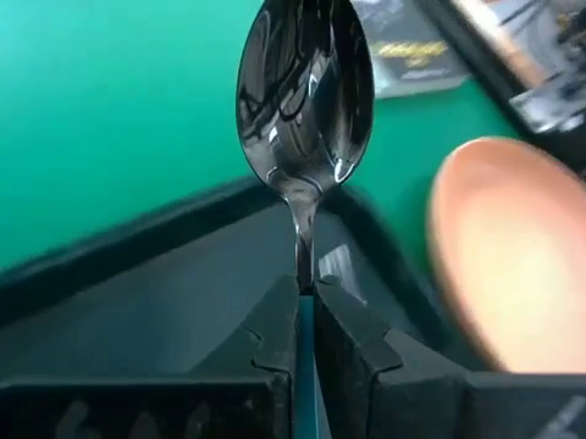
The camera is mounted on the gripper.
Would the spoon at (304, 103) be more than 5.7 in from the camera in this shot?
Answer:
No
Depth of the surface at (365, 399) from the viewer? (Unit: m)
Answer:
About 0.061 m
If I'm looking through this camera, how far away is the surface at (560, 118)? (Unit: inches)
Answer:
About 18.6 in
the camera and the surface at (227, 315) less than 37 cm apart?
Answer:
Yes
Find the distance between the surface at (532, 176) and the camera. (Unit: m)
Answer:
About 0.404 m
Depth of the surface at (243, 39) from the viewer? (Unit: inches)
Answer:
About 13.4 in
